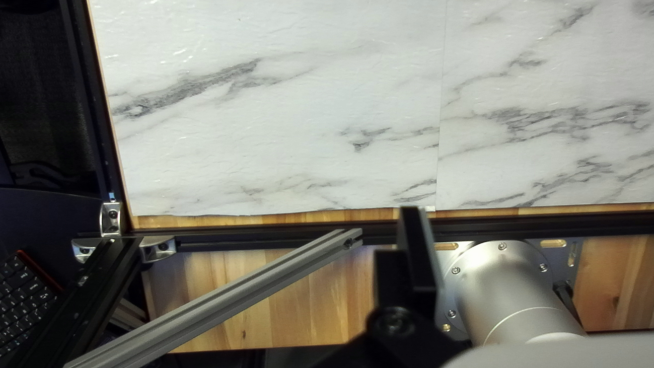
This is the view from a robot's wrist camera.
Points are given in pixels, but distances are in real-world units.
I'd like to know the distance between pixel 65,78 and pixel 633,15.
50.9 inches
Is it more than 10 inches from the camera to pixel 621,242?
yes
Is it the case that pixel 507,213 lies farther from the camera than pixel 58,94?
no
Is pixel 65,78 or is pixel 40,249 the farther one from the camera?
pixel 65,78
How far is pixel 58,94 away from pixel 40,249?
29.9 inches
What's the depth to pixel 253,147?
20.4 inches
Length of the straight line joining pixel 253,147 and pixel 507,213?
10.6 inches
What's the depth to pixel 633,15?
19.0 inches
